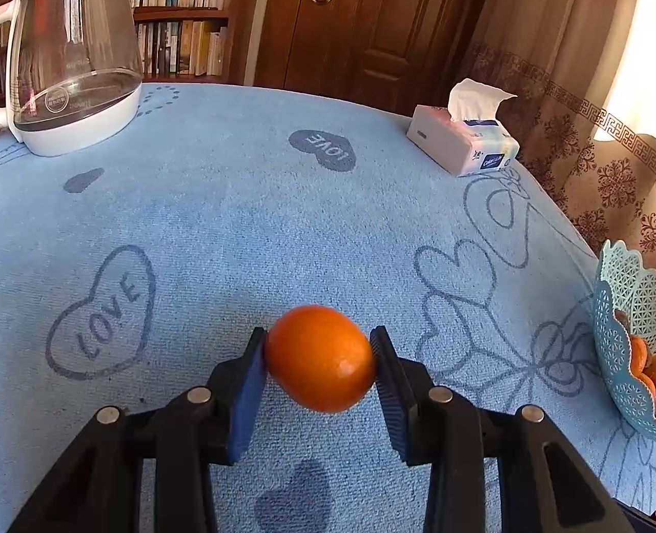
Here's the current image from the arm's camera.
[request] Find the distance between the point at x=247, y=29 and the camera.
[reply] 903 mm
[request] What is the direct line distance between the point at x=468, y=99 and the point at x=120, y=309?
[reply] 378 mm
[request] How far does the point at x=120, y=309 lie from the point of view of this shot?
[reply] 132 mm
